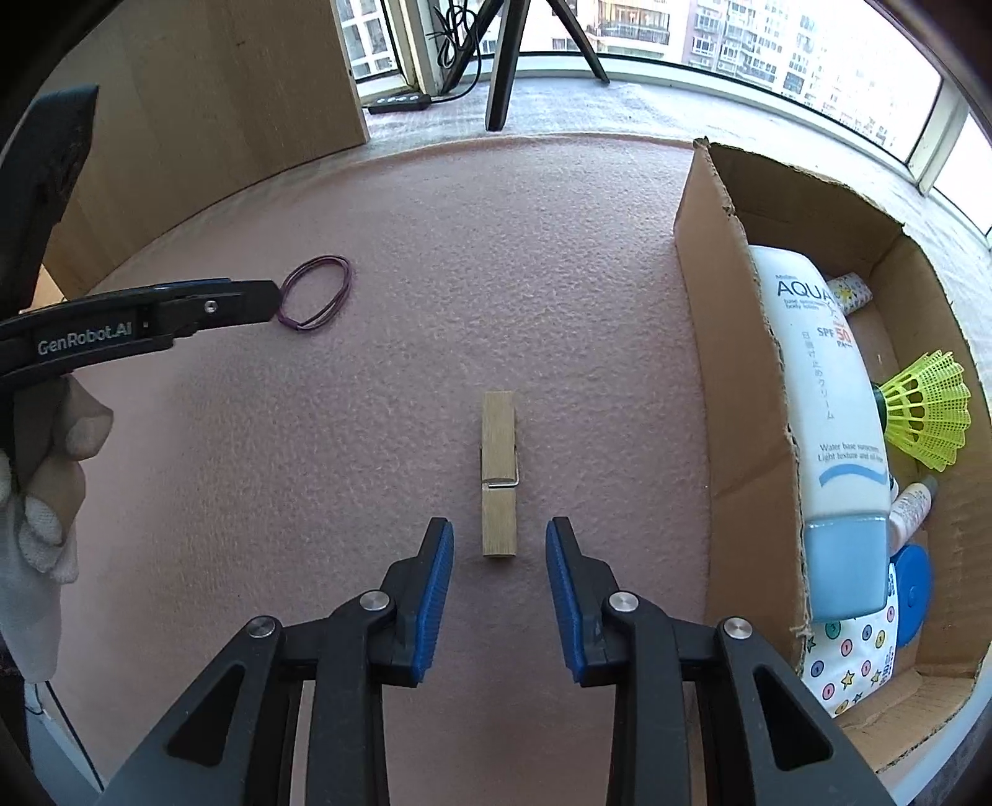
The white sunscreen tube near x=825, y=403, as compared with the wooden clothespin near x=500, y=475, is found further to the right in the image.
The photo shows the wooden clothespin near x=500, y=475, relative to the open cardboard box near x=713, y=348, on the left.
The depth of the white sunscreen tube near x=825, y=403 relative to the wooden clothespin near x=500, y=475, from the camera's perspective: closer.
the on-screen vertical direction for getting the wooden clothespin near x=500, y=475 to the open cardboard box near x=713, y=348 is up
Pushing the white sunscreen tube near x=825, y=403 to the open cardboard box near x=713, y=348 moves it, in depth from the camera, farther
